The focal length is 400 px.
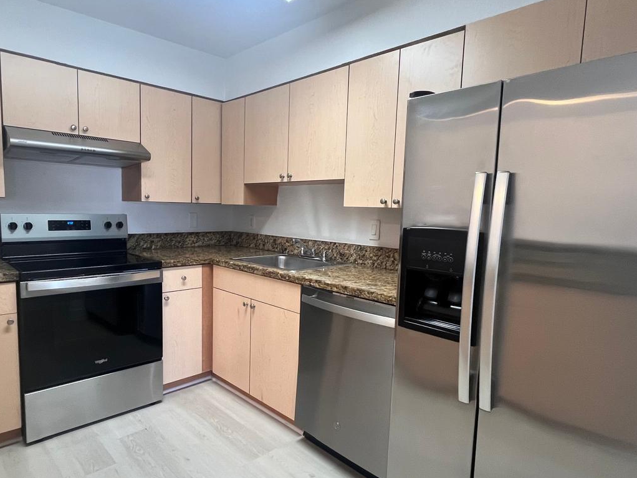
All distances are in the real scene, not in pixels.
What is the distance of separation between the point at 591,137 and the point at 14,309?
2.44m

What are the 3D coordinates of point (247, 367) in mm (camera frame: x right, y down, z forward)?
(-464, 809, 2468)

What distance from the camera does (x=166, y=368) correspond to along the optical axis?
2.51 m

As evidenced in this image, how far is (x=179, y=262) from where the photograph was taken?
2.51 m

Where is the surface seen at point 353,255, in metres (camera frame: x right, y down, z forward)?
(0.20, 0.11, 2.58)

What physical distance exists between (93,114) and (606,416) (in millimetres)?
2775

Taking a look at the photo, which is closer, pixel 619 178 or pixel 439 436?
pixel 619 178

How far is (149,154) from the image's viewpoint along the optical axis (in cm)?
255

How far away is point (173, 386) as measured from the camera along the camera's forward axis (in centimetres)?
261

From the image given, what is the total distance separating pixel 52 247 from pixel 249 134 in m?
1.51

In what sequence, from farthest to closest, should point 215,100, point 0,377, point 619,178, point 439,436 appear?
point 215,100 → point 0,377 → point 439,436 → point 619,178

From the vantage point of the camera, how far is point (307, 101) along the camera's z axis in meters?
2.48

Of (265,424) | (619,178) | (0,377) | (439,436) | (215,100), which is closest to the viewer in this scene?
(619,178)

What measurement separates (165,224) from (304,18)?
176cm

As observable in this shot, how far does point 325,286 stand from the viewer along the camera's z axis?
6.47 ft

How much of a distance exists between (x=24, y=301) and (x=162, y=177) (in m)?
1.19

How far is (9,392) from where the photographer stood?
1867 millimetres

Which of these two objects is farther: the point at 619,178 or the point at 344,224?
the point at 344,224

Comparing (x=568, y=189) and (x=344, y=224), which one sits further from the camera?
(x=344, y=224)

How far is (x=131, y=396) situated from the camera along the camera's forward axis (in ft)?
7.56

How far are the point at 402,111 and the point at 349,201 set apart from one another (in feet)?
1.71

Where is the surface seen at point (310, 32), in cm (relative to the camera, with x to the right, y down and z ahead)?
(-8, -132, 264)

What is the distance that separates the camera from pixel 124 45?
2.66 metres
